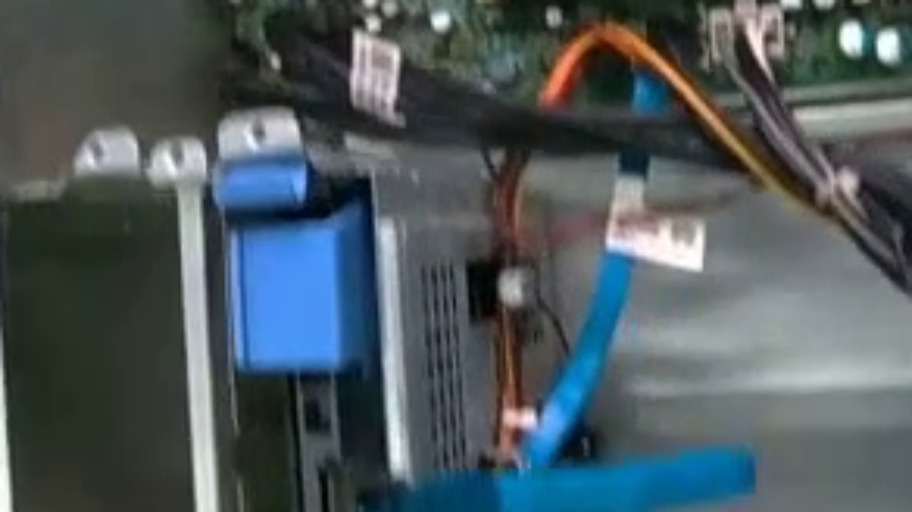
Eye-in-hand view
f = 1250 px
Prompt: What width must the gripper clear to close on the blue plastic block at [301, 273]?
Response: 0.028 m

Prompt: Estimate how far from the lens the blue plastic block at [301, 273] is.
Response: 0.236 m

